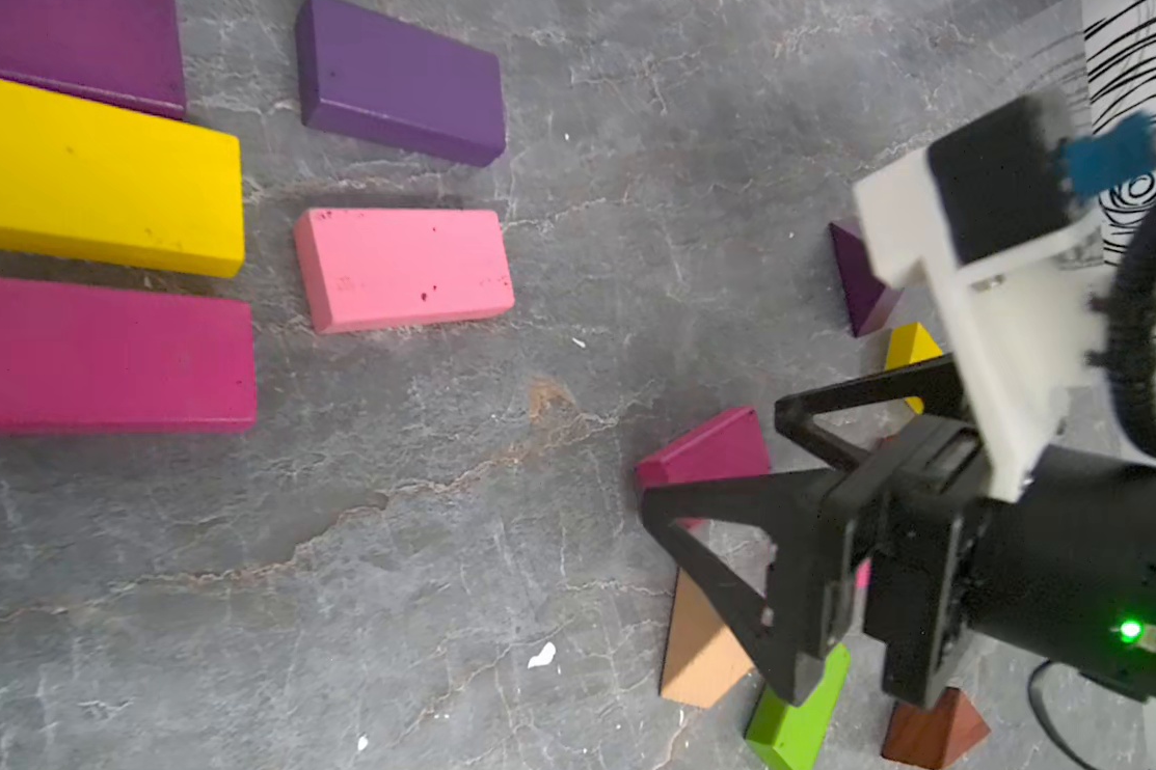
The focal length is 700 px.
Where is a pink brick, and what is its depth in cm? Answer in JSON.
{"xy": [406, 270], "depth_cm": 19.9}
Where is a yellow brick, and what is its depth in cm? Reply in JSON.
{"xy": [79, 166], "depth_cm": 15.3}
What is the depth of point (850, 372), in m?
0.361
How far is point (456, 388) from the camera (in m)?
0.222
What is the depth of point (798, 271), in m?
0.339
